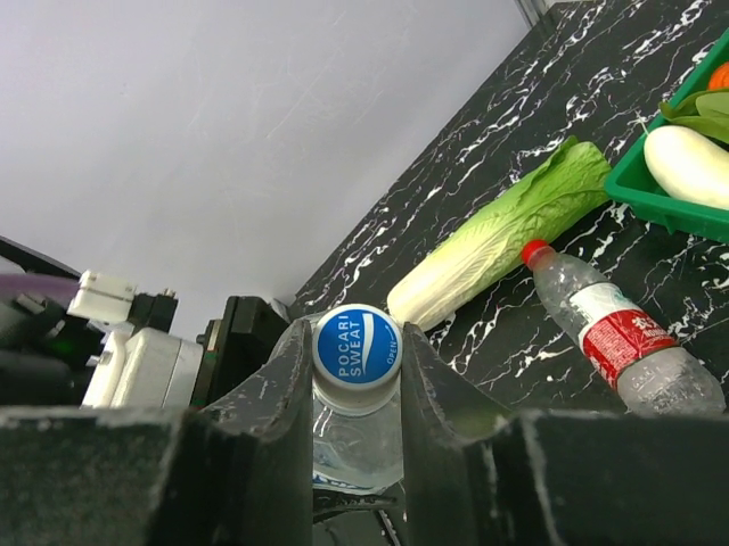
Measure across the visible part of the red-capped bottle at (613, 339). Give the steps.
Real size ~ 5.8 cm
Edges: (591, 361), (642, 311)
Size in pixels = sqrt((642 - 591)**2 + (361 - 311)**2) = 71 px
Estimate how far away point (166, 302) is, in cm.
17.6
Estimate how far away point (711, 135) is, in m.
0.396
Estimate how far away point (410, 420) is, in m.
0.098
